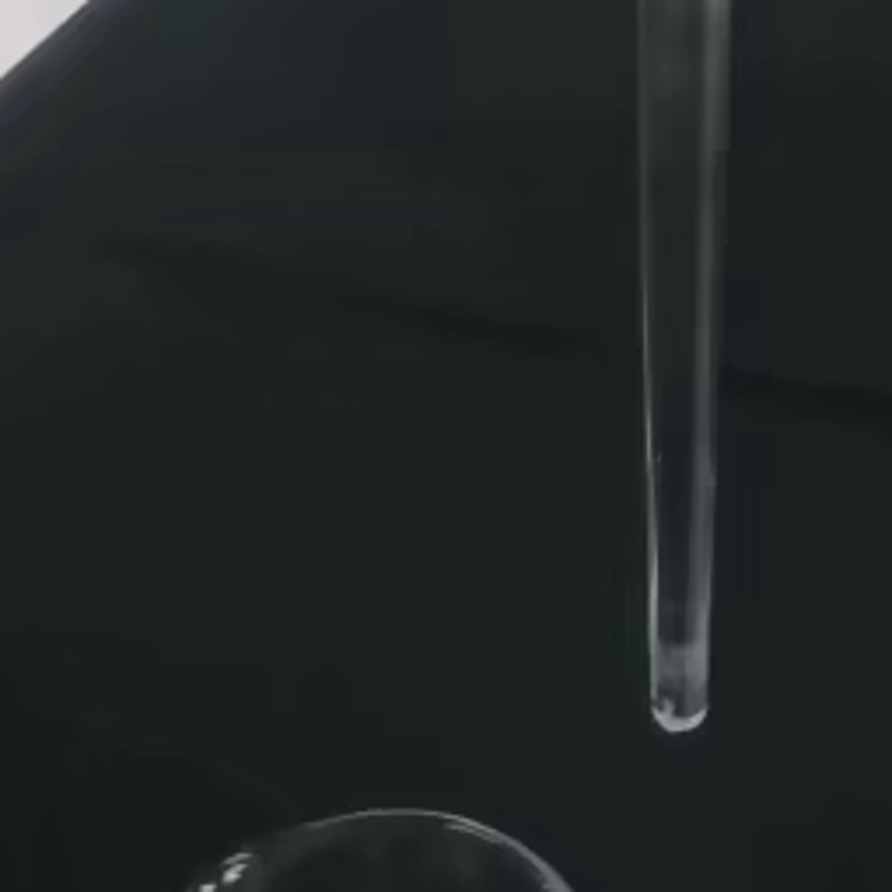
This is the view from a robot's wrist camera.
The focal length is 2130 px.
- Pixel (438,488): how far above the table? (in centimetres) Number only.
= 0.0
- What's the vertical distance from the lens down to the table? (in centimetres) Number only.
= 38.4
